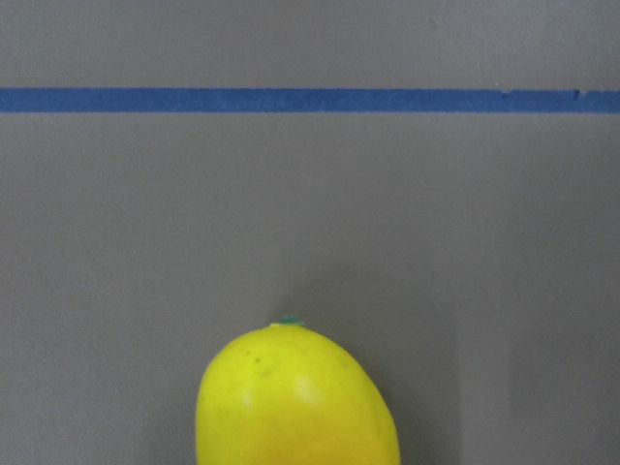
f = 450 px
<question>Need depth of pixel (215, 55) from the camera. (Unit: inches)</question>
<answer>7.2 inches</answer>
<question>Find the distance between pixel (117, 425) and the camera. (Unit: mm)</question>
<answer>173 millimeters</answer>
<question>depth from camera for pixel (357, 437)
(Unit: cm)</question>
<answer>12.8 centimeters</answer>
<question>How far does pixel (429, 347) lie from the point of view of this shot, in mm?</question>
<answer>179 millimeters</answer>
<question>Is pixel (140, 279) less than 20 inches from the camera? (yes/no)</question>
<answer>yes</answer>
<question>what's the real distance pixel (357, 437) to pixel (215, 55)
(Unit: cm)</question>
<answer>15.1 centimeters</answer>
